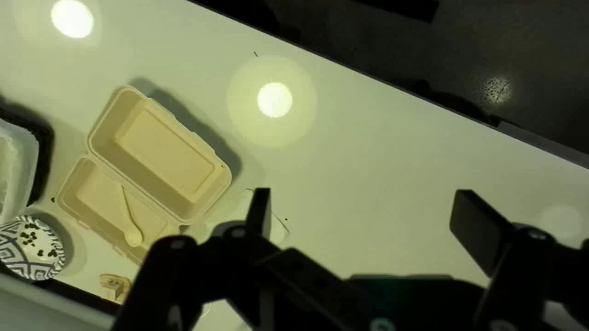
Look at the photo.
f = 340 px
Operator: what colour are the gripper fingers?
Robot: black
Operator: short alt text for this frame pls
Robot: Gripper above a table with food containers
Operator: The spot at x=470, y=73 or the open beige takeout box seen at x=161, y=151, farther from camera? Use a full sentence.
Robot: Of the two, the spot at x=470, y=73 and the open beige takeout box seen at x=161, y=151, the farther is the spot at x=470, y=73.
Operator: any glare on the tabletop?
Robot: yes, bright round light reflections
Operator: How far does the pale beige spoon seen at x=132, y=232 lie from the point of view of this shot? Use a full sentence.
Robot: Looking through the camera, the pale beige spoon seen at x=132, y=232 is about 675 mm away.
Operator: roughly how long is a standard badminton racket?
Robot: A standard badminton racket is up to about 68 cm long.
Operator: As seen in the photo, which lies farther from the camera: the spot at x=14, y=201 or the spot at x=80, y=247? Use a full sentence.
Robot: In this photo, of the spot at x=14, y=201 and the spot at x=80, y=247, the more distant one is the spot at x=80, y=247.
